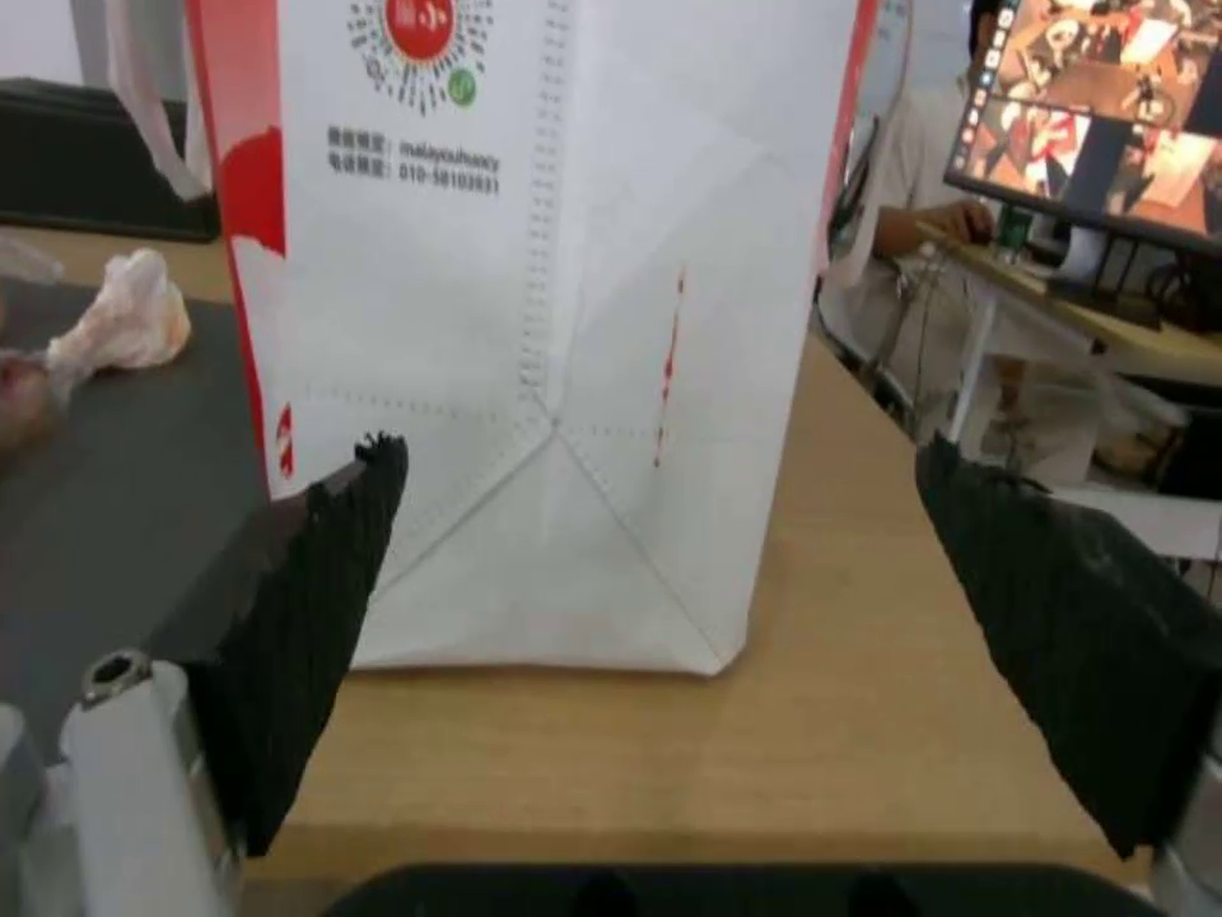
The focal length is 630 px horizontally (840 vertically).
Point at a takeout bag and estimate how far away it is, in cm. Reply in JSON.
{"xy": [523, 227], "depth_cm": 21.8}
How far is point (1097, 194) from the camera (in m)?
1.06
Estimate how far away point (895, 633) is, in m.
0.35
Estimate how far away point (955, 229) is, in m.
1.45
